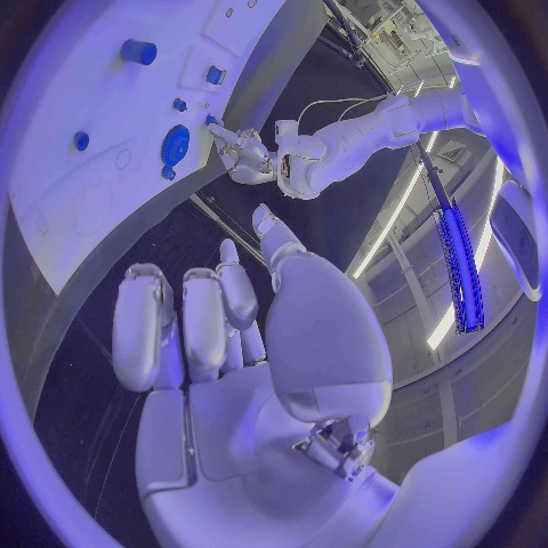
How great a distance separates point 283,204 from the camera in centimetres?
111.1

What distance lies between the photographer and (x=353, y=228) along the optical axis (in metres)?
1.15

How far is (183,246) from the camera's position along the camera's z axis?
806 mm

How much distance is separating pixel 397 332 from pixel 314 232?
7.622ft

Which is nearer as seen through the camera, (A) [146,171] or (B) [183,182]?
(A) [146,171]

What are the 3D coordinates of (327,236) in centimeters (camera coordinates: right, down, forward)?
(47.6, -24.0, 118.4)

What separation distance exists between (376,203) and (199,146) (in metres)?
1.37

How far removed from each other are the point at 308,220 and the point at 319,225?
0.09m

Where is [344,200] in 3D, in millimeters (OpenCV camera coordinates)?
(599, -465, 1082)

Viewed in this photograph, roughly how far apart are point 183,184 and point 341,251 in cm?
123.5

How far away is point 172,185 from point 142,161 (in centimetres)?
12.5

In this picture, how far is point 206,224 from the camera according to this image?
36.17 inches

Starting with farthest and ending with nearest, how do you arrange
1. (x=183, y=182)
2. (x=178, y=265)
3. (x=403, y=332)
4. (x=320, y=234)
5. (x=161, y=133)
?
(x=403, y=332) > (x=320, y=234) > (x=178, y=265) > (x=183, y=182) > (x=161, y=133)

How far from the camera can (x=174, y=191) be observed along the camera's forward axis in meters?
0.29

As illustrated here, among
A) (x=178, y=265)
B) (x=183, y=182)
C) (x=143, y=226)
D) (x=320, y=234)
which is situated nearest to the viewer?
(x=143, y=226)

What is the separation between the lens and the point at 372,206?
109.1 cm

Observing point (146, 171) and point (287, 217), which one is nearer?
point (146, 171)

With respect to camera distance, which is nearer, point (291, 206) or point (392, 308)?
point (291, 206)

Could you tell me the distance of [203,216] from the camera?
92.4 cm

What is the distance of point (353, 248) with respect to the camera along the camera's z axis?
121.1cm

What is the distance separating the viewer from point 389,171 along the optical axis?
0.99 metres

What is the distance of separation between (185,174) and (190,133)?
91mm

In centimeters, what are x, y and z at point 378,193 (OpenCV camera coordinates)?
(94.5, -55.2, 105.8)
